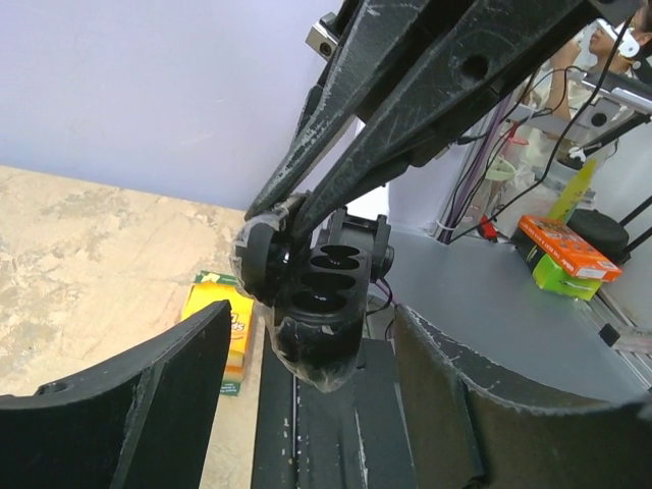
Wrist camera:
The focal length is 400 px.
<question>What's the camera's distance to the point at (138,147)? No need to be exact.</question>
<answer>That's 685 mm.</answer>
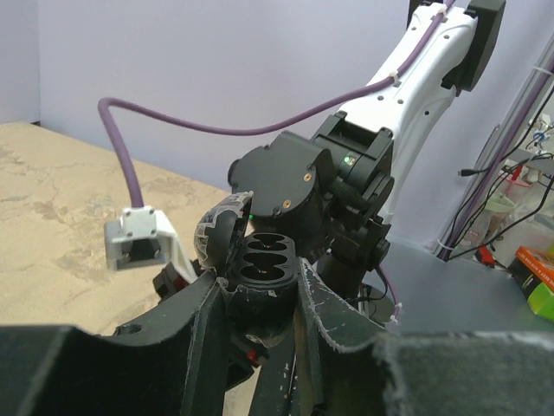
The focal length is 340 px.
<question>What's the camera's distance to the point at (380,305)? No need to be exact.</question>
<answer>That's 540 mm.</answer>
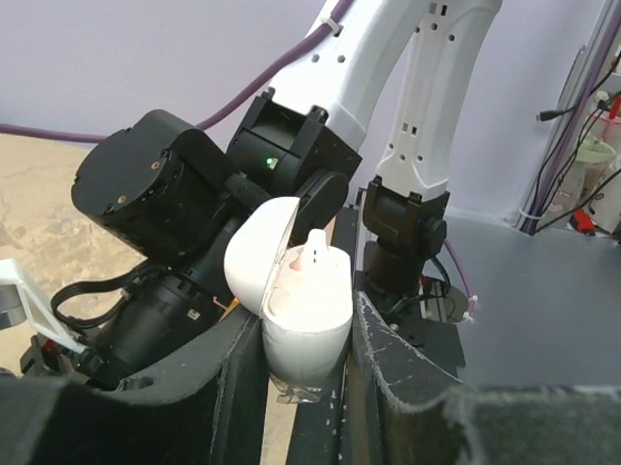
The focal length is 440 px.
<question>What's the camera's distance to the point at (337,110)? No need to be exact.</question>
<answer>That's 268 mm.</answer>
